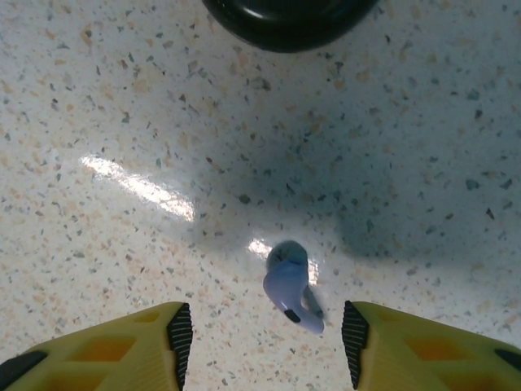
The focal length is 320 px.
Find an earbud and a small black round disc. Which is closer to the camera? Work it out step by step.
Earbud: at (285, 284), depth ≈ 10.4 cm
Small black round disc: at (272, 24), depth ≈ 7.2 cm
Depths: 7.2 < 10.4
Closer to the camera: small black round disc
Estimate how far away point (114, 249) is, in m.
0.120
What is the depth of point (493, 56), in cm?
8.4
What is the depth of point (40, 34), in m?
0.095
